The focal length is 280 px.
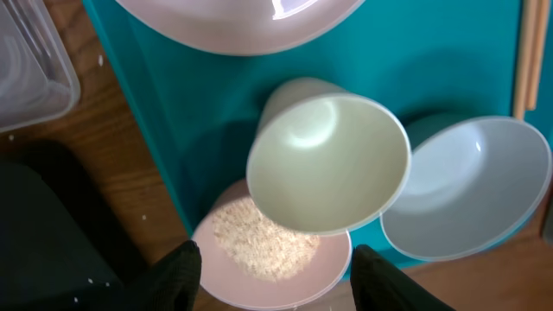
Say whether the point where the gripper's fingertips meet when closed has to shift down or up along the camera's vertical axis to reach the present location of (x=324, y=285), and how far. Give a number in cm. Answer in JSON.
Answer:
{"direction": "down", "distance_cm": 7.3}

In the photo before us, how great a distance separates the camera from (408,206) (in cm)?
24.9

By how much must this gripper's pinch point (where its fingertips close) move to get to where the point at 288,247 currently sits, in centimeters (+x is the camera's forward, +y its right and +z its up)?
(15.3, 1.1, -4.7)

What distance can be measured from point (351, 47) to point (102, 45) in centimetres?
15.7

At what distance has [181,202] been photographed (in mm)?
222

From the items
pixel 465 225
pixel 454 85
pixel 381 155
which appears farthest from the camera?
pixel 465 225

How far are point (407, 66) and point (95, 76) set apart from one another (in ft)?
0.709

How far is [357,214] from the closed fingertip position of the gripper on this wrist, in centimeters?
6.9

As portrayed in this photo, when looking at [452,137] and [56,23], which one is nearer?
[56,23]

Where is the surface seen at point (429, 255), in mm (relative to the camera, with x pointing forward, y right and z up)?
(227, 124, -80)

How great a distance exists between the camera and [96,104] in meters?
0.198

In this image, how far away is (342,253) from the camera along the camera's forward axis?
21.6 cm

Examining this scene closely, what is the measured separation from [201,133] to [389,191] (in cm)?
13.7

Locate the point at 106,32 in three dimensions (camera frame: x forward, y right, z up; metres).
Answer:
(0.165, -0.101, 0.074)

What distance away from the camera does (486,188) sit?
0.754 ft

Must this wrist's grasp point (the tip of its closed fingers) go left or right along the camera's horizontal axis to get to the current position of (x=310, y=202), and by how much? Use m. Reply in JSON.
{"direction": "right", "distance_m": 0.020}

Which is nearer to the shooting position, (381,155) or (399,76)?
(381,155)

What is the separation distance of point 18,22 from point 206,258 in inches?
7.67

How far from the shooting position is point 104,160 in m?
0.218

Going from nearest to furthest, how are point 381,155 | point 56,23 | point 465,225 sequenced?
point 381,155 < point 56,23 < point 465,225

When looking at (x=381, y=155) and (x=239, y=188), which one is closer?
(x=381, y=155)

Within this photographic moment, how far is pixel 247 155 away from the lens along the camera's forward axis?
222 mm

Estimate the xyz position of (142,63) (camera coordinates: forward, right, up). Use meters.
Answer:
(0.184, -0.089, 0.062)

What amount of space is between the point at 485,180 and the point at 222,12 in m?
0.240

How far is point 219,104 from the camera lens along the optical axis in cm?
20.1

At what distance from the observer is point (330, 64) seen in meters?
0.194

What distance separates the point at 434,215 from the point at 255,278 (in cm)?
17.0
